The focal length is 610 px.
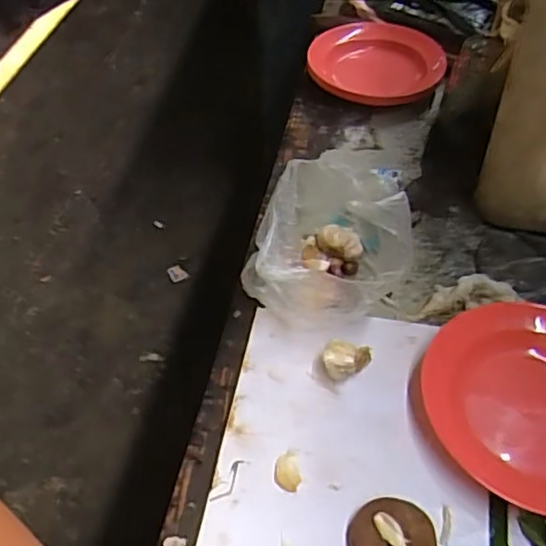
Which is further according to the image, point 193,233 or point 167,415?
point 193,233

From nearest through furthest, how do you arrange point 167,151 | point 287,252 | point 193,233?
1. point 287,252
2. point 193,233
3. point 167,151

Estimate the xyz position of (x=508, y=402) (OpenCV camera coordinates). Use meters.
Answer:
(0.229, 0.125, 0.613)

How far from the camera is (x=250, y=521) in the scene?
55.7 centimetres

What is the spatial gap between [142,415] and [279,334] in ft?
2.661

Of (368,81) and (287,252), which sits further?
(368,81)

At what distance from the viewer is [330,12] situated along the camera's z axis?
1136mm

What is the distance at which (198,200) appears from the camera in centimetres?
178.8

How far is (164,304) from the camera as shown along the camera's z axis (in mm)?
1565

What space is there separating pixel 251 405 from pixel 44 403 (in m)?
0.937

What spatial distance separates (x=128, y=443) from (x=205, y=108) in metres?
1.145

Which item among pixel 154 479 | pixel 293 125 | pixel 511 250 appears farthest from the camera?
pixel 154 479

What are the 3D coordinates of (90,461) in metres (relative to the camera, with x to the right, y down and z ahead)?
(-0.396, 0.405, 1.329)

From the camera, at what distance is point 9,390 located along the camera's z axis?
55.69 inches

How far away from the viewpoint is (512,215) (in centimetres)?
74.3

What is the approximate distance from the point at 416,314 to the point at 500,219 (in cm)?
17.5

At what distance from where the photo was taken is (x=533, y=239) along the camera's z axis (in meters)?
0.756

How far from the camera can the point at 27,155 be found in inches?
77.99

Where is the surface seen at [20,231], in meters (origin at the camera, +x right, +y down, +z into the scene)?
(-0.736, -0.120, 1.735)

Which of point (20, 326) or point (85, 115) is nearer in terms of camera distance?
point (20, 326)

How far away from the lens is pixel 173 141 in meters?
1.971

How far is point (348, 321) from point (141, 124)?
1.559 meters

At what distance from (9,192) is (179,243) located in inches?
24.24
